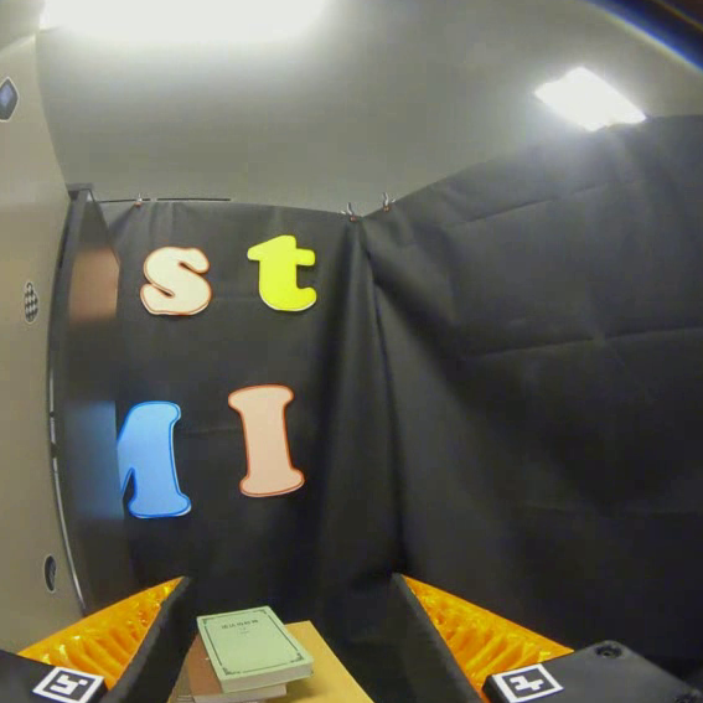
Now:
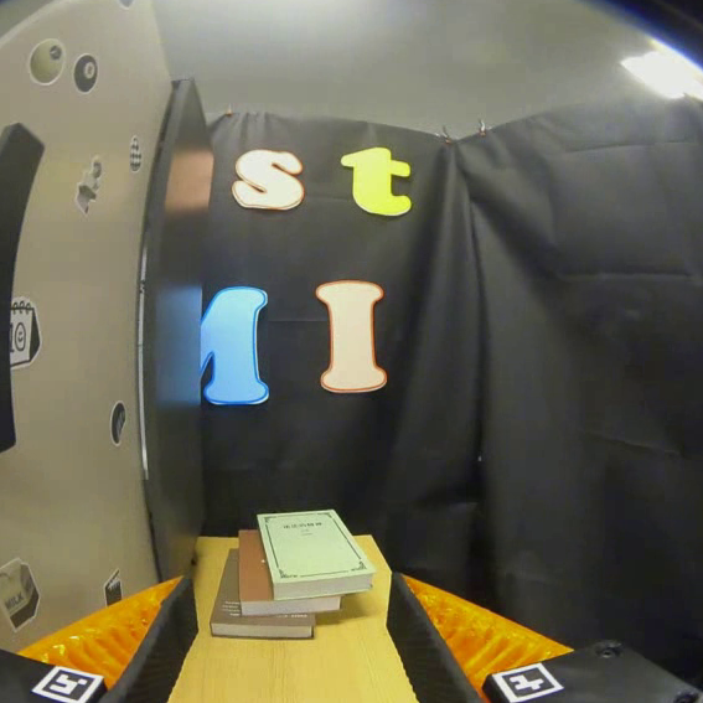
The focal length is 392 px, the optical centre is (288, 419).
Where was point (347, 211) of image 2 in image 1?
[254, 310]
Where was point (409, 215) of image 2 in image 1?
[315, 307]
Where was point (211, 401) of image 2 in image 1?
[136, 515]
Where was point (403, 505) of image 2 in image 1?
[338, 588]
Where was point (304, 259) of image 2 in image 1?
[214, 365]
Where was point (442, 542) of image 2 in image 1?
[380, 618]
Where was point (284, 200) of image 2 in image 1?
[192, 303]
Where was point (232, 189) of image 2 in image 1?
[140, 294]
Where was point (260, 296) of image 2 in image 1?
[174, 410]
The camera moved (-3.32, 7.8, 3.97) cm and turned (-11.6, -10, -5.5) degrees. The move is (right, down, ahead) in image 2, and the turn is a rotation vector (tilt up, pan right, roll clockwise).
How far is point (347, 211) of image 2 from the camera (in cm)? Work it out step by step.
Same point in image 1: (254, 310)
Lens distortion: too large to triangulate
Depth by eye ~ 80.9 cm
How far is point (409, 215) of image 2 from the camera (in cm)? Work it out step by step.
Same point in image 1: (315, 307)
Lens distortion: too large to triangulate
Depth by eye ~ 82.8 cm
